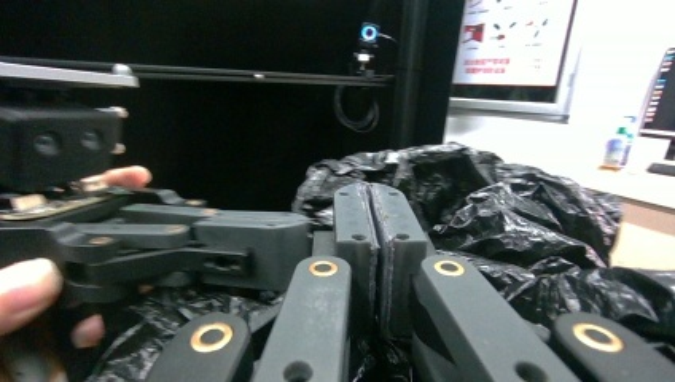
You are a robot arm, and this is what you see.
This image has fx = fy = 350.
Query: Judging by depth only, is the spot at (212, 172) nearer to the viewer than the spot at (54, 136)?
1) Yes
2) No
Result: 2
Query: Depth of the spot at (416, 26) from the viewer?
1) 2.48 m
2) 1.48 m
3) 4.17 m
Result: 2
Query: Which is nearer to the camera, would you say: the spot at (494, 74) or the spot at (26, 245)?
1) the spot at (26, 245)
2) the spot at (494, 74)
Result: 1
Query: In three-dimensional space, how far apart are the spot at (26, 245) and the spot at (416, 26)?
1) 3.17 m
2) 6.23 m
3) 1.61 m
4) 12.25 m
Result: 3
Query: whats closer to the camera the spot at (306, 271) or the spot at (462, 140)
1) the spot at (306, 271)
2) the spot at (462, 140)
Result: 1
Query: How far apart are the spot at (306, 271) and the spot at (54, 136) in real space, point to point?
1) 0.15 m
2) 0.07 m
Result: 1
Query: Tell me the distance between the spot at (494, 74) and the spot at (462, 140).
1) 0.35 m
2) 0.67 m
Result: 1
